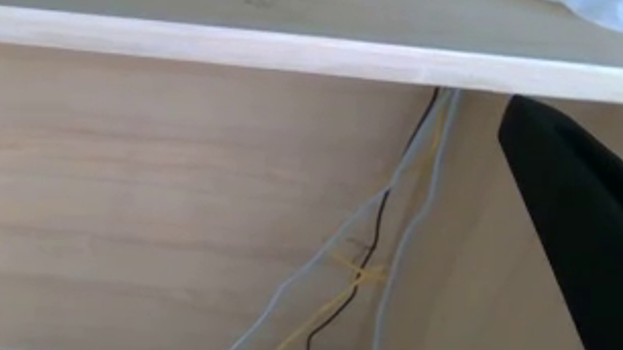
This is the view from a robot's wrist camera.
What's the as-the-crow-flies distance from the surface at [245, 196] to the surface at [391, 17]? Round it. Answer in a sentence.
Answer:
The straight-line distance between the surface at [245, 196] and the surface at [391, 17] is 66 centimeters.
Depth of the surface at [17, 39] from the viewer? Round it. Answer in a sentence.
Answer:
The surface at [17, 39] lies at roughly 30 centimeters from the camera.
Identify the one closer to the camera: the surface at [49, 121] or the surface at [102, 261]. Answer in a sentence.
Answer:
When the surface at [49, 121] and the surface at [102, 261] are compared by distance to the camera, the closer is the surface at [49, 121].
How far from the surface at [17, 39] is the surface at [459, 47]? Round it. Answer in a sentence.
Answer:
In the real scene, the surface at [459, 47] and the surface at [17, 39] are separated by 21 centimeters, point to point.
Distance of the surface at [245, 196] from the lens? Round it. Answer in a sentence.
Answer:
The surface at [245, 196] appears at a camera distance of 97 centimeters.
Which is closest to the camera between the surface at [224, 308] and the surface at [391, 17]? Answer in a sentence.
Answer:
Of the surface at [391, 17] and the surface at [224, 308], the one nearer the lens is the surface at [391, 17].
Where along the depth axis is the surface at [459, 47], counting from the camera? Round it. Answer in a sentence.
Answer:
The surface at [459, 47] sits 33 centimeters from the camera.
